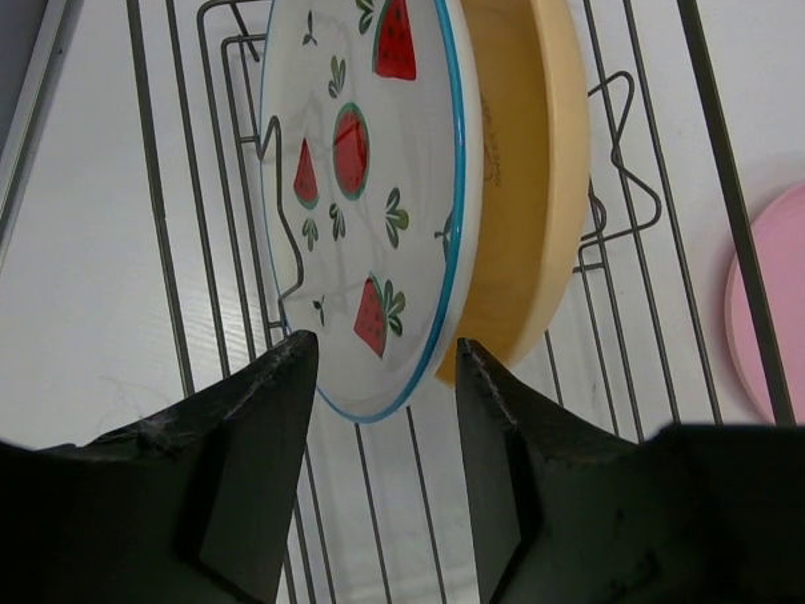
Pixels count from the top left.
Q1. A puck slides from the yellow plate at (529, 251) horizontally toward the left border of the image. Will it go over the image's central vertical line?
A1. yes

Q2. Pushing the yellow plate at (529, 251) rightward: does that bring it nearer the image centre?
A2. no

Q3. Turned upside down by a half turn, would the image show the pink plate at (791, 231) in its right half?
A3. no

